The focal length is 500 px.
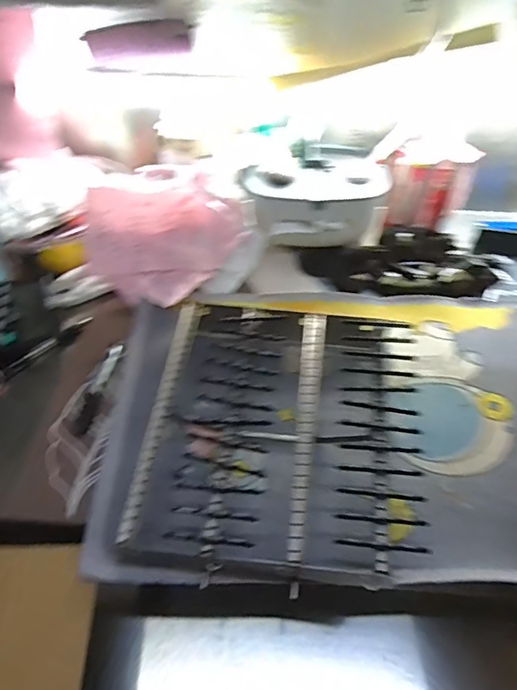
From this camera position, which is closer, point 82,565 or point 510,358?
point 82,565

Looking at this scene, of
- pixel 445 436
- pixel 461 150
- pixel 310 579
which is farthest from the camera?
pixel 461 150

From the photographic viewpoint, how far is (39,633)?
0.486m

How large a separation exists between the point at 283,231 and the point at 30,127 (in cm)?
42.6

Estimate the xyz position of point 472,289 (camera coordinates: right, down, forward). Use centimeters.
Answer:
(31.7, -8.2, 74.2)

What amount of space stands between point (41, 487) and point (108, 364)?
0.166m

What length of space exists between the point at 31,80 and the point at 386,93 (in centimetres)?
54.6

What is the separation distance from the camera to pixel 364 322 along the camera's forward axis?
24.68 inches

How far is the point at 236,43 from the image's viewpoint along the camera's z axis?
744mm

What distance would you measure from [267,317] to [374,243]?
33.3cm

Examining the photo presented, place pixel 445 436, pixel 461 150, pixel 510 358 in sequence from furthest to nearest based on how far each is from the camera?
pixel 461 150
pixel 510 358
pixel 445 436

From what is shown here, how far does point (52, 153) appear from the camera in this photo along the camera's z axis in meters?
0.788

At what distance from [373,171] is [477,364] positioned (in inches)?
12.79

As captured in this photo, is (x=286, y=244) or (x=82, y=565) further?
(x=286, y=244)

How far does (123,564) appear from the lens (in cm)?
49.9

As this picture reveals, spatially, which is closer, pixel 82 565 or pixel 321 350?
pixel 82 565

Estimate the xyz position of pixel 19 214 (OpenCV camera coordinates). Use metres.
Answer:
(-0.332, -0.181, 0.694)

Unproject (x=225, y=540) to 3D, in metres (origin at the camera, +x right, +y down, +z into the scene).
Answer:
(-0.030, 0.176, 0.452)

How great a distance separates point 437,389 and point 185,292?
349 mm

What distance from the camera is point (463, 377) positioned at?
0.640m

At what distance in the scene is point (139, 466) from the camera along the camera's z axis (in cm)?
49.4

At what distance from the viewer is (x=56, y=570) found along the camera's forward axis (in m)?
0.508

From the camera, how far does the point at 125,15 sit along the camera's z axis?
2.595 feet
